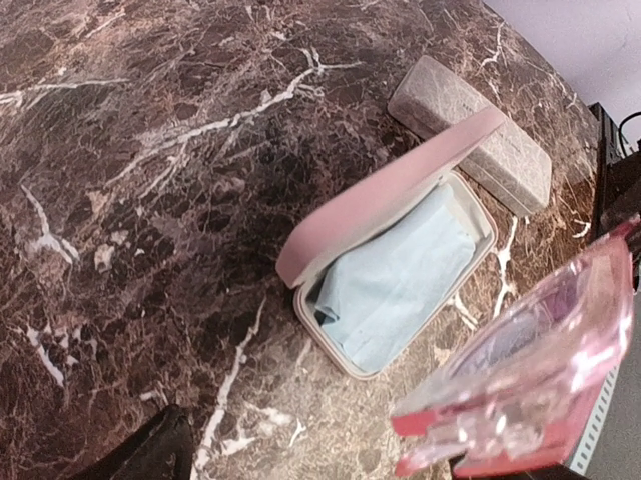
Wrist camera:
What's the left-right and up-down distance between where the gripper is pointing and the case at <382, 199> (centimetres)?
Right by 2.5 cm, up by 4.7 cm
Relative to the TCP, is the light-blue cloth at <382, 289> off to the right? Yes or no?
Yes
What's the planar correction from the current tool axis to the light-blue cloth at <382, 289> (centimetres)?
Right by 4.0 cm, down by 2.3 cm
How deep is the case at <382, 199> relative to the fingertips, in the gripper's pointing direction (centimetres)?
About 6.9 cm
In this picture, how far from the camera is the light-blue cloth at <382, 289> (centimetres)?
About 20.6 cm
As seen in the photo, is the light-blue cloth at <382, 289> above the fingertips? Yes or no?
Yes
